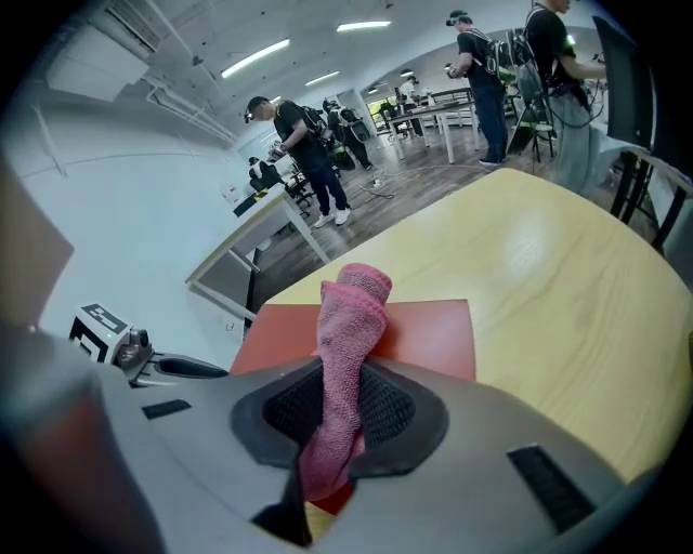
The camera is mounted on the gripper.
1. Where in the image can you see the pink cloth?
(350, 346)
